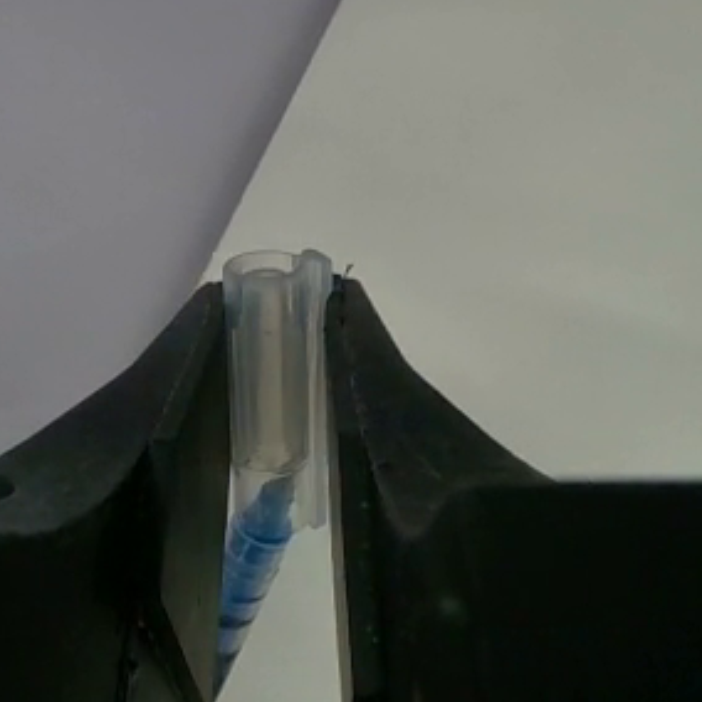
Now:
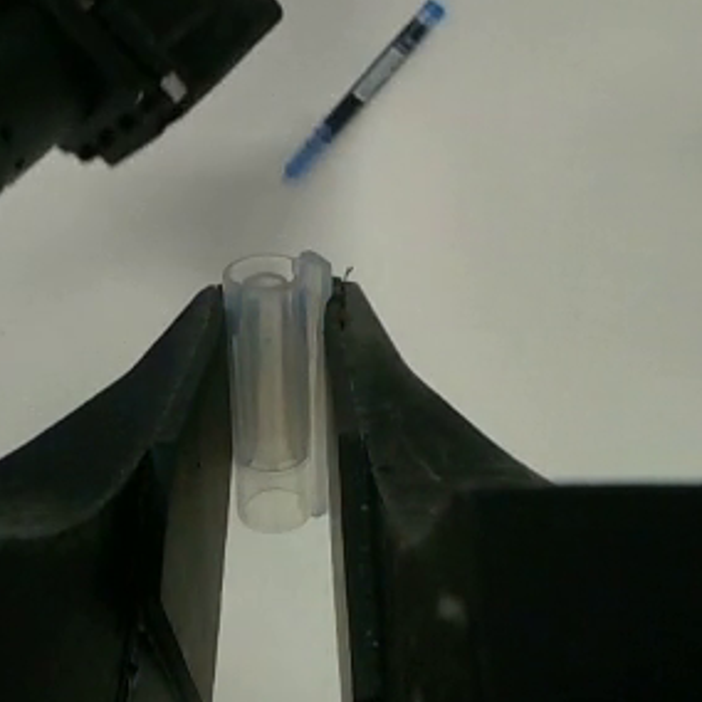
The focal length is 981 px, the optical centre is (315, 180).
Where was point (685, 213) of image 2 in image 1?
out of view
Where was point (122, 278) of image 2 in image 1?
hidden
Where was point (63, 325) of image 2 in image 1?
hidden
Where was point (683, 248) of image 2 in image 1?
out of view
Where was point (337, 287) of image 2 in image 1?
on the gripper
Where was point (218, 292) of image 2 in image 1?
on the gripper
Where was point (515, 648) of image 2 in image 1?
on the gripper
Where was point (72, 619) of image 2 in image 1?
on the gripper
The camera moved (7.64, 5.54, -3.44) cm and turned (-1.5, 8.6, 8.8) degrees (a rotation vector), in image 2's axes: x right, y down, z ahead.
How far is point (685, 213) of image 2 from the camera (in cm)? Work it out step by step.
Match in image 1: out of view, so can't triangulate
Estimated depth ≈ 33.4 cm
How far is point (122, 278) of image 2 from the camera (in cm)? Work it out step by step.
Match in image 1: hidden, so can't triangulate
Estimated depth ≈ 56.8 cm
